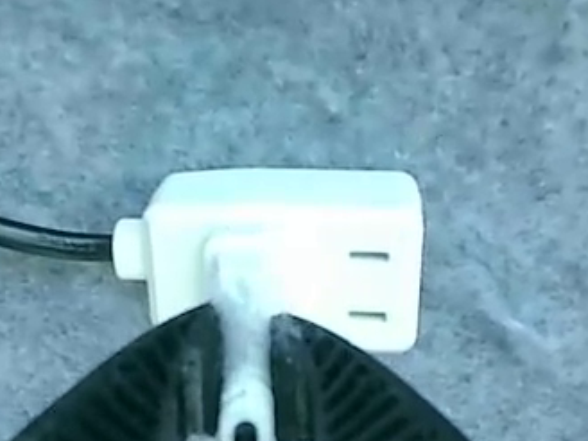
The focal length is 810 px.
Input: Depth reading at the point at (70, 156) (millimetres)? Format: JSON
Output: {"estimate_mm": 132}
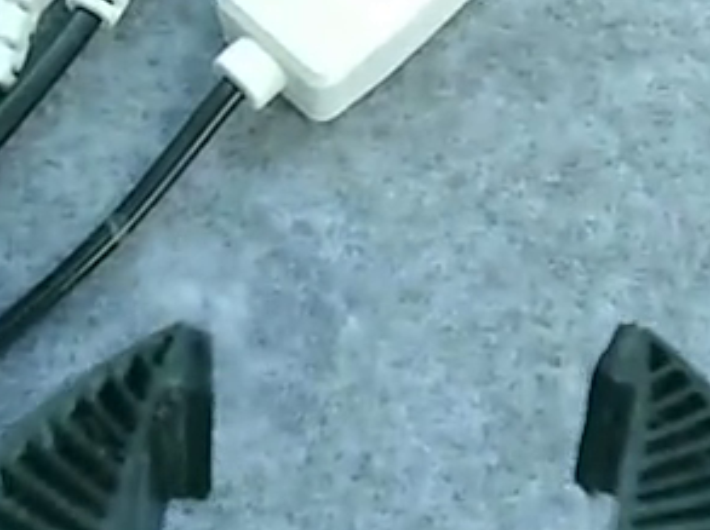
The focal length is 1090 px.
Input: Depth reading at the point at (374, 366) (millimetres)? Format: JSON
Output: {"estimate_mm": 178}
